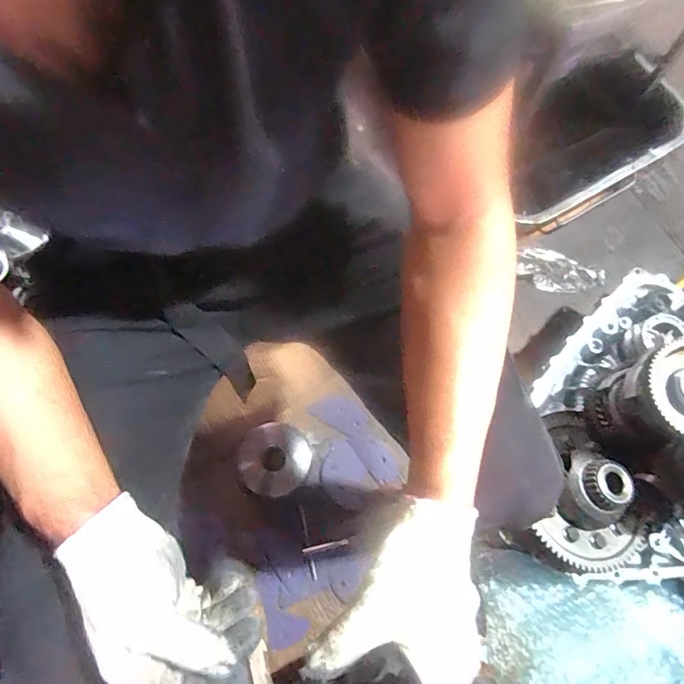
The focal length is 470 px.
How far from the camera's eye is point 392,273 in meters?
0.451

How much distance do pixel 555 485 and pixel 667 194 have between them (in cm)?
90.5

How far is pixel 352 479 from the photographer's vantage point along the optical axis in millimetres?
875

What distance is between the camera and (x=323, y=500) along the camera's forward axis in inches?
33.89

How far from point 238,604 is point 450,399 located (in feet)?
0.736

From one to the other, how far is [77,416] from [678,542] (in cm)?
85.8

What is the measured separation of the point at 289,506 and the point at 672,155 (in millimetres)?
1232

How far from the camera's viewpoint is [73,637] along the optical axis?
0.756 m

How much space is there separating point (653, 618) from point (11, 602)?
1030mm

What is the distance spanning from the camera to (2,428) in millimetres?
342

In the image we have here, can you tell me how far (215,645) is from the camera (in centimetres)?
31.6

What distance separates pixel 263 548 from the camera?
2.720 feet

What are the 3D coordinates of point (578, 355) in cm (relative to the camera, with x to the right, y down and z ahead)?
(42.9, 2.4, 84.8)

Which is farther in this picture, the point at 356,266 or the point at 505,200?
the point at 356,266

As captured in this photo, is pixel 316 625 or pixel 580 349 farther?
pixel 580 349

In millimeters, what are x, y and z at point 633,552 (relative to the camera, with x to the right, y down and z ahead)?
(438, 315, 702)

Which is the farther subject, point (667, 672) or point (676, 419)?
point (667, 672)

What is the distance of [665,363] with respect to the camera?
0.619 m

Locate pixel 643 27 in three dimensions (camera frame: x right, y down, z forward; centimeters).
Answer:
(70.6, -73.5, 109.5)

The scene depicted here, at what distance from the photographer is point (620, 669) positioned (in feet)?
2.445

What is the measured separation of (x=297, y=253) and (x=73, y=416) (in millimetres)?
244

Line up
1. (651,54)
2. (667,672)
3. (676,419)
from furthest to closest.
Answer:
(651,54) → (667,672) → (676,419)

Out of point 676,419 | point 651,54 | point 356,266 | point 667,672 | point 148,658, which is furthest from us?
point 651,54
